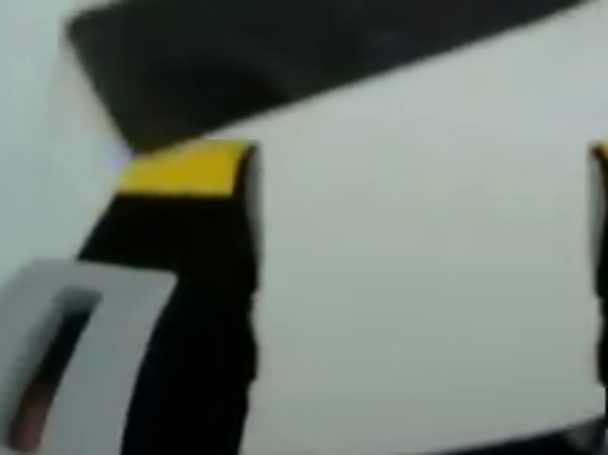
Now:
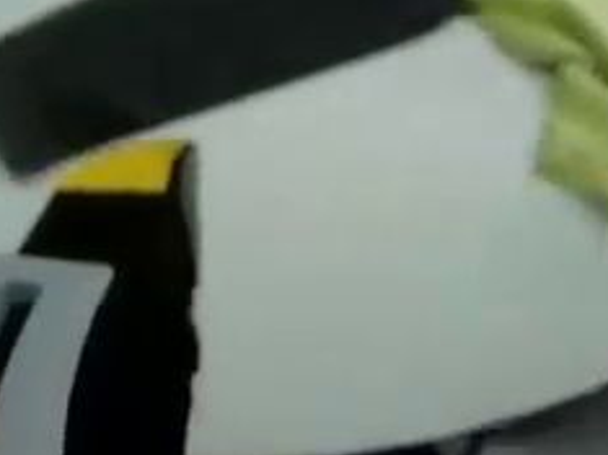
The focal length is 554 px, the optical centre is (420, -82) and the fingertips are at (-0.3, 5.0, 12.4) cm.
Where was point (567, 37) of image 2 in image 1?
out of view
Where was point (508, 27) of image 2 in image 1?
out of view
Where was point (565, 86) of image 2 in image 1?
out of view
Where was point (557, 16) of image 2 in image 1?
out of view
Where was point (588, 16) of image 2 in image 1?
out of view
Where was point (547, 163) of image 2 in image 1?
out of view
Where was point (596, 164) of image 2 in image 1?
out of view
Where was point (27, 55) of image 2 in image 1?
[148, 19]
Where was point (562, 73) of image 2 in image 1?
out of view
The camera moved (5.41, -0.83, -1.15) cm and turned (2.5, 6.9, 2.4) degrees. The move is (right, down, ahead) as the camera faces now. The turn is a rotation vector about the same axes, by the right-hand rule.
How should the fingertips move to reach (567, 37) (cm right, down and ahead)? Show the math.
In image 1: out of view, so can't triangulate
Depth ≈ 35.8 cm
Right of the camera ≈ 10.0 cm
Down from the camera ≈ 8.0 cm
From the fingertips = (right, down, depth) − fingertips = (10.0, 8.0, 35.8) − (-0.3, 5.0, 12.4) = (10.3, 3.0, 23.4) cm
Between the fingers? no
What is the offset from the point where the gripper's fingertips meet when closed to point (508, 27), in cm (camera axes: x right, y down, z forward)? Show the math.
In image 1: out of view, so can't triangulate
Depth ≈ 36.1 cm
Right of the camera ≈ 5.9 cm
Down from the camera ≈ 7.3 cm
From the fingertips = (right, down, depth) − fingertips = (5.9, 7.3, 36.1) − (-0.3, 5.0, 12.4) = (6.2, 2.3, 23.7) cm
Between the fingers? no
